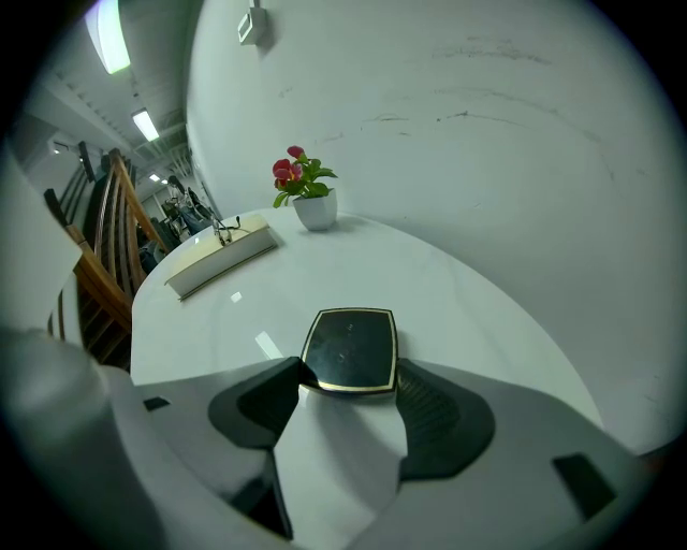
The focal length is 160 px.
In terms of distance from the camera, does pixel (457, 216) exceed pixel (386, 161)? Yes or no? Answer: No
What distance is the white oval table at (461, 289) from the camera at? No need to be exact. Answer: Approx. 162 millimeters
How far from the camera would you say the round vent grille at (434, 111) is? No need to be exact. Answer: Not in this picture
